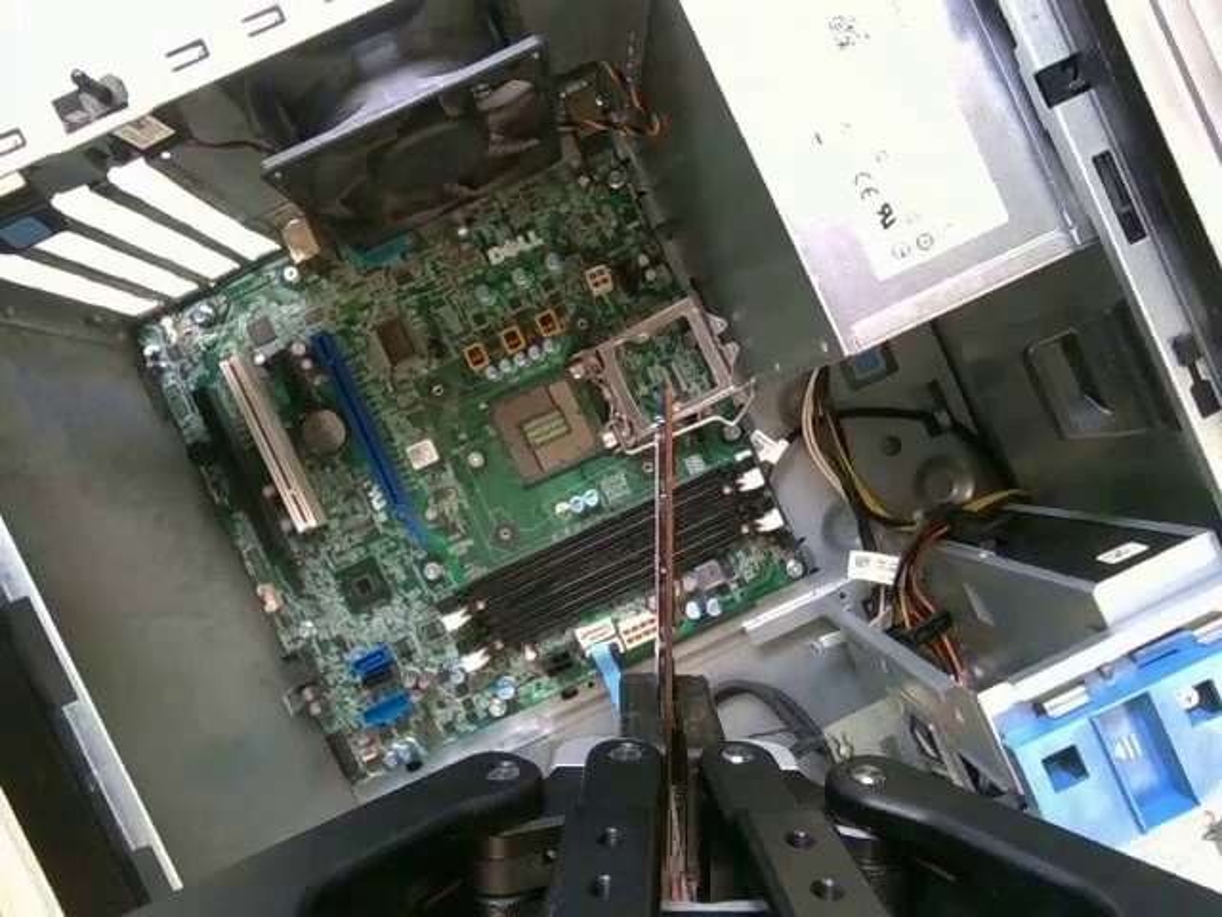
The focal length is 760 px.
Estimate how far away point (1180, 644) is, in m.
0.22
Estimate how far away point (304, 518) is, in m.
0.35
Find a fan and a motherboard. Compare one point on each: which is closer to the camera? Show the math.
Fan: at (401, 119), depth ≈ 22.4 cm
Motherboard: at (417, 419), depth ≈ 35.7 cm
Comparison: 22.4 < 35.7
Answer: fan
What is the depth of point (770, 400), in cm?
36.9
